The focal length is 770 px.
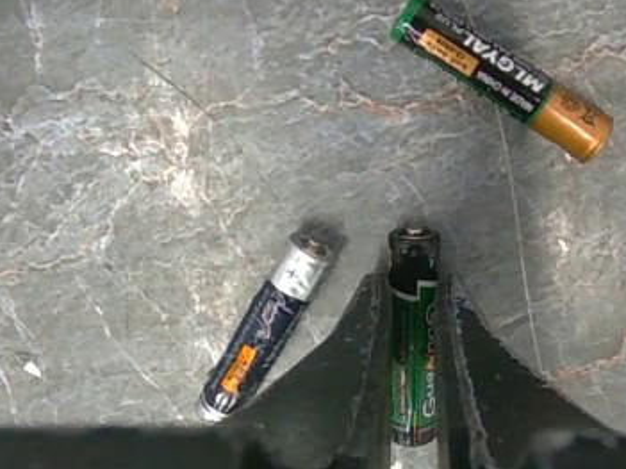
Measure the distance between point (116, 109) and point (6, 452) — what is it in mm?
123

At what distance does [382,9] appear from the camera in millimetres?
139

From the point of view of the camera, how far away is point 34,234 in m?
0.163

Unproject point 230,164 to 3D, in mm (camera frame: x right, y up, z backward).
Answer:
(-15, 13, -152)

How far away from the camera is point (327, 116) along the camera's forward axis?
146 mm

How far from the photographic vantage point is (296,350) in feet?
0.527

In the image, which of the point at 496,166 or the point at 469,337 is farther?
the point at 496,166

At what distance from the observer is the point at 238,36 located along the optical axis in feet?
0.475

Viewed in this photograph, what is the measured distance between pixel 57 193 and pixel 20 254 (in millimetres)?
16

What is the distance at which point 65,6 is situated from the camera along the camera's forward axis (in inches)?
5.85

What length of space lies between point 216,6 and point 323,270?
0.053m

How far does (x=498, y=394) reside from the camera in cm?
8.7

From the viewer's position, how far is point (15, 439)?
0.037 metres

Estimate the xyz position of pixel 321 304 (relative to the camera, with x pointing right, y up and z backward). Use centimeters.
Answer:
(0.2, -1.4, -15.7)

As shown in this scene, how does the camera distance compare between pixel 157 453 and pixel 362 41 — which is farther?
pixel 362 41

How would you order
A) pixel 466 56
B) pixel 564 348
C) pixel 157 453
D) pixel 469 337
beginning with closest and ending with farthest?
pixel 157 453 → pixel 469 337 → pixel 466 56 → pixel 564 348

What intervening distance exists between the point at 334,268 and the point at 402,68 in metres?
0.041

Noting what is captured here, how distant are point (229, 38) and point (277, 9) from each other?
11 mm

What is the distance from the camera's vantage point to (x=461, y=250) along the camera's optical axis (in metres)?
0.149

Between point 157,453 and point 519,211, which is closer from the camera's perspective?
point 157,453

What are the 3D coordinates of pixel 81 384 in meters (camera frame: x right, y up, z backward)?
(-0.047, -0.031, -0.171)

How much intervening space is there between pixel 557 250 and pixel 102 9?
97mm

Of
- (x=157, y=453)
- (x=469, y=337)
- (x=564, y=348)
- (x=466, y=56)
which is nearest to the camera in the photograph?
(x=157, y=453)
